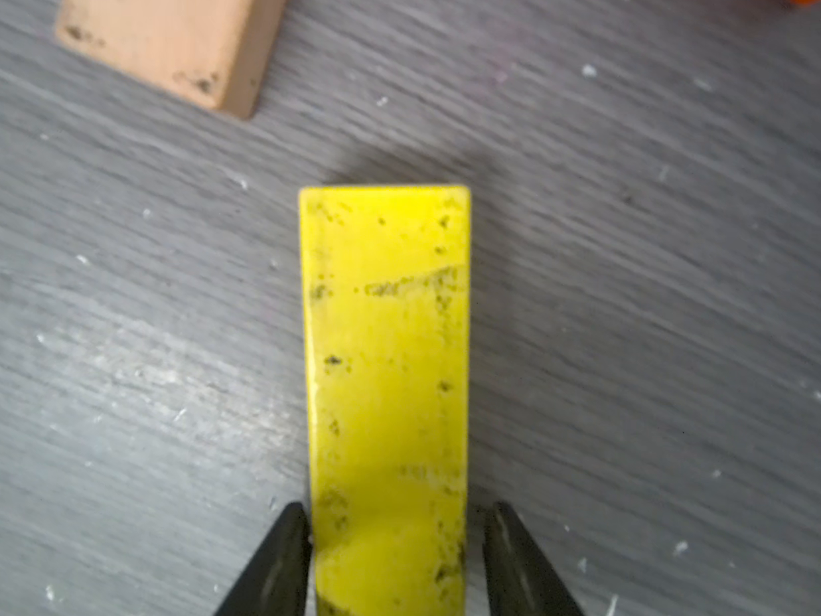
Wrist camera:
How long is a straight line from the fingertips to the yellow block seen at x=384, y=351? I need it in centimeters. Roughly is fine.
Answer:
4
